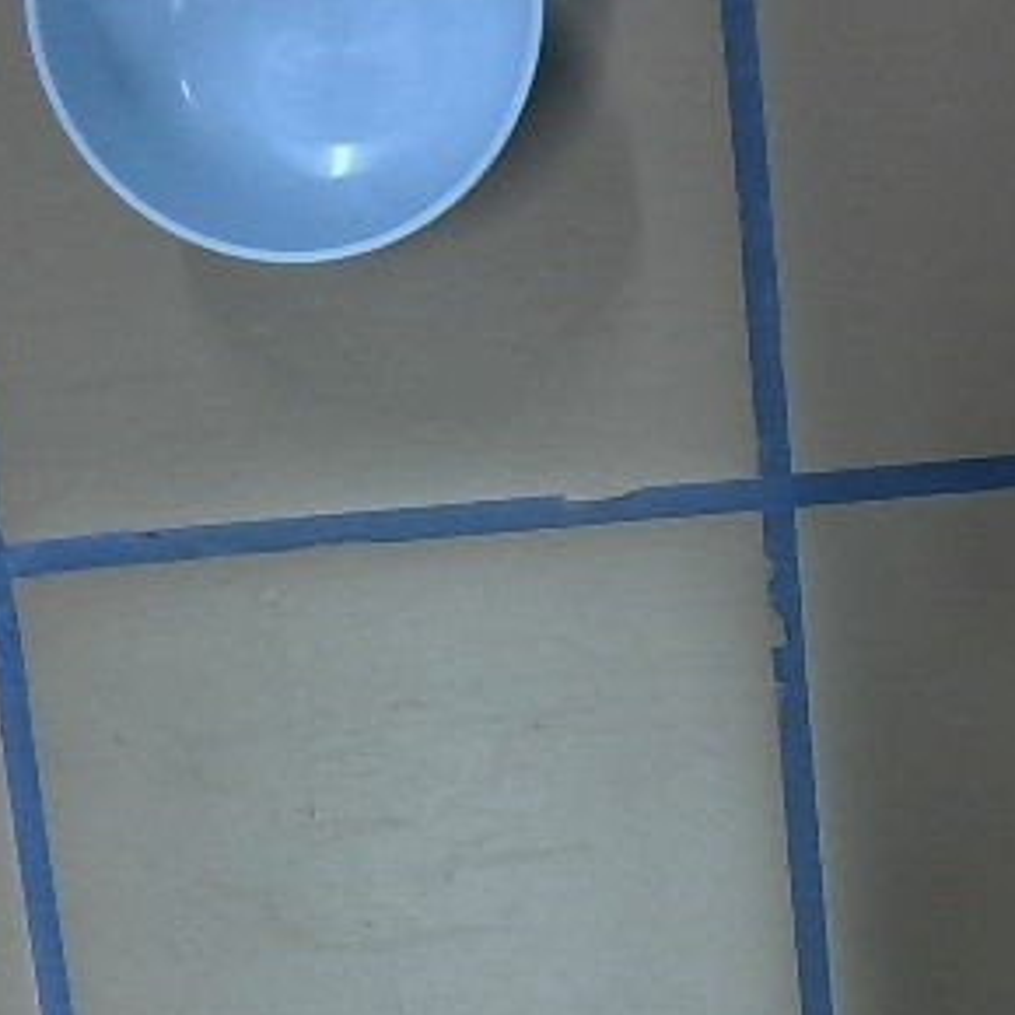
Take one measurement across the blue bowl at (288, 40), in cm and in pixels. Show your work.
Actual span ≈ 13.2 cm
Edge pixels: (36, 61), (537, 61)
Apparent span = 537 − 36 = 501 px
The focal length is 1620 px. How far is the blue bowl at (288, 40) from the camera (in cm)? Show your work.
Depth = focal length × actual span ÷ apparent span = 1620 × 13.2 ÷ 501 = 42.7 cm
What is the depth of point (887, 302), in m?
0.481
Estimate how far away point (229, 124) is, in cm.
46.7
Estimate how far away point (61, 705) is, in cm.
50.3
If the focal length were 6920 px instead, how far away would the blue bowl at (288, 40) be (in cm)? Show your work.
Depth = focal length × actual span ÷ apparent span = 6920 × 13.2 ÷ 501 = 182.3 cm
